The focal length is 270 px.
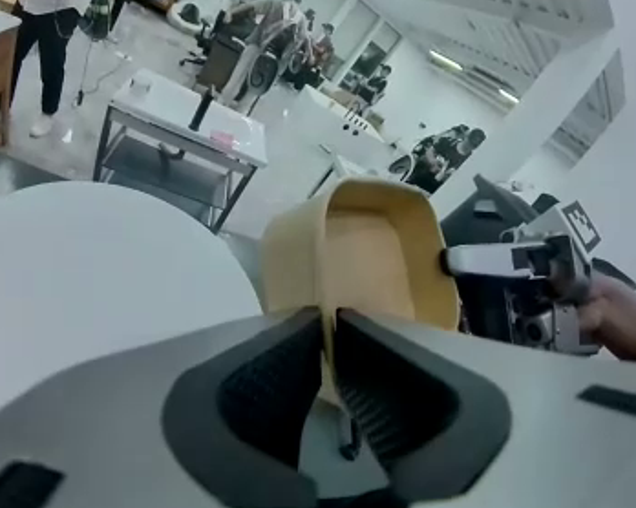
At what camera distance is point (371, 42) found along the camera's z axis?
3.815 metres

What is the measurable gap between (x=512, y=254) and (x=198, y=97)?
1.391 metres

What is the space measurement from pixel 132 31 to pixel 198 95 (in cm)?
317.3

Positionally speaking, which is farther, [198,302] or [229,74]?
[229,74]

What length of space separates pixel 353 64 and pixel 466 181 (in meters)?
3.863

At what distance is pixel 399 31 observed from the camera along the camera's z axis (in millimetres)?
3581

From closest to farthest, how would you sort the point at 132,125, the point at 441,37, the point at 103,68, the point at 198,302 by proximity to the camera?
the point at 198,302, the point at 132,125, the point at 103,68, the point at 441,37

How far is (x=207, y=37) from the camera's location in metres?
2.568

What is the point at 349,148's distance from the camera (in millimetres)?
3957

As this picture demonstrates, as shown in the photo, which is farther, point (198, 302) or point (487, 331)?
point (198, 302)

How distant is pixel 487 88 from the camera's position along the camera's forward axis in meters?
3.756

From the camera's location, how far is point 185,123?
950 millimetres

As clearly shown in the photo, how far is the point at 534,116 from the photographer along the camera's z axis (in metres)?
1.305

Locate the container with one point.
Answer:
(360,253)

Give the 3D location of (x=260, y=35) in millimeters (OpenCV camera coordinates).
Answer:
(-581, -2045, 2070)

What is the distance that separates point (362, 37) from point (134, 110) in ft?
15.373

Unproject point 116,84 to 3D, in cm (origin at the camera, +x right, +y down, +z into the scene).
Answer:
(-189.6, -143.3, 189.0)

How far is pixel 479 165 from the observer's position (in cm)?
157.6
